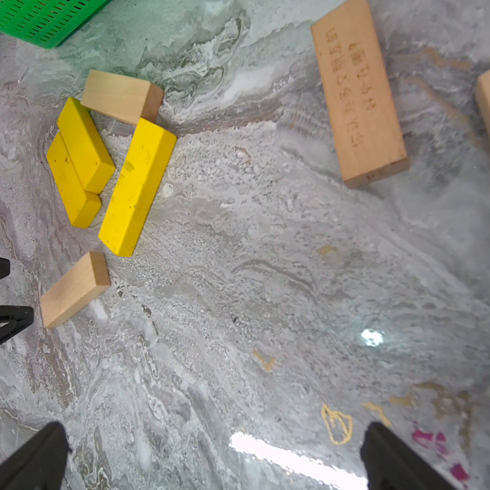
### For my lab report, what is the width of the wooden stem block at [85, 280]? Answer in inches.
approx. 1.3 inches

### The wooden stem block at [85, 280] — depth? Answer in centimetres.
approx. 24.9 centimetres

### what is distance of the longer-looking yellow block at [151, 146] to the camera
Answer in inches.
approx. 8.2 inches

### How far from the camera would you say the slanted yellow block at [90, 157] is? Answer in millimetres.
approx. 255 millimetres

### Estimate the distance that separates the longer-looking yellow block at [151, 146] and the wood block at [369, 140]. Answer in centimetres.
approx. 13.8 centimetres

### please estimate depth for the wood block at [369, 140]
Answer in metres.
approx. 0.125 metres

